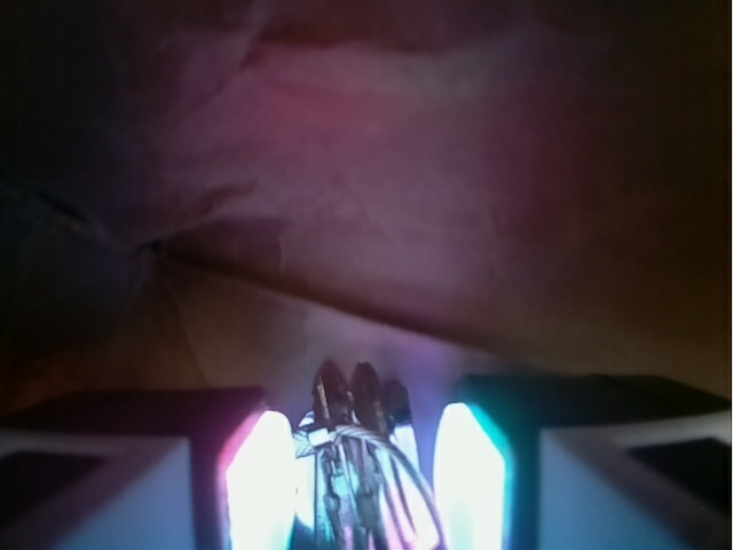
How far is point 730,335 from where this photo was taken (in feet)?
0.214
